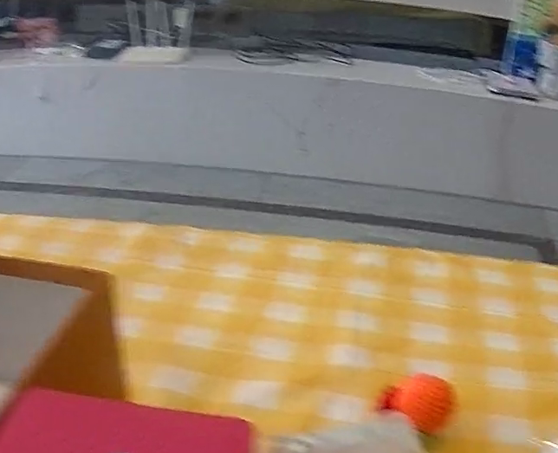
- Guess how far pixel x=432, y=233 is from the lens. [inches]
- 59.2 in
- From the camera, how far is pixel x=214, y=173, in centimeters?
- 177.5 cm
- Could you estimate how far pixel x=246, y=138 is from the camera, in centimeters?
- 175.1 cm
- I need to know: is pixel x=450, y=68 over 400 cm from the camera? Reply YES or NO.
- NO
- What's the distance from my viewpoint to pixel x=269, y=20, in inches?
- 72.5 in
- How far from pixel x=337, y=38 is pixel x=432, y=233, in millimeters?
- 682 mm
